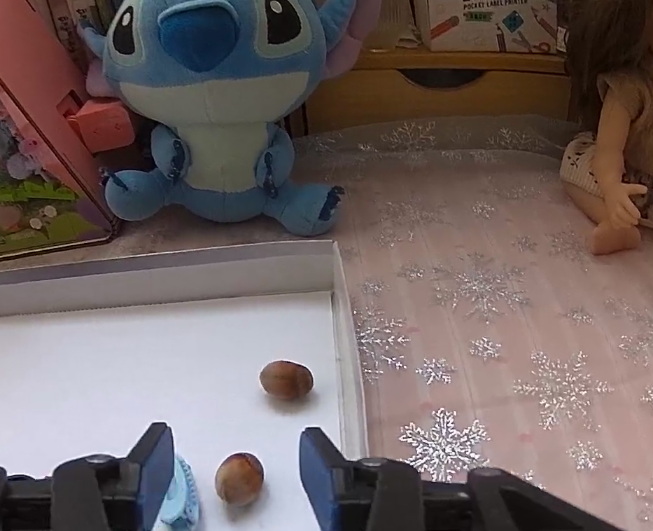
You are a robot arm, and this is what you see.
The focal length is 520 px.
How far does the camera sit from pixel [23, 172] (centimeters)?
The depth of pixel [23, 172] is 32.5 centimeters.
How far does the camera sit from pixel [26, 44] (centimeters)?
The depth of pixel [26, 44] is 31.1 centimeters.
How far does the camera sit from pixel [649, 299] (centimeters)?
The depth of pixel [649, 299] is 27.8 centimeters.
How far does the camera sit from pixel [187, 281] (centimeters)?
The depth of pixel [187, 281] is 28.6 centimeters.
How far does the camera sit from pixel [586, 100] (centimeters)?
The depth of pixel [586, 100] is 36.2 centimeters.
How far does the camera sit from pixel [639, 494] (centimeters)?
The depth of pixel [639, 494] is 18.4 centimeters.
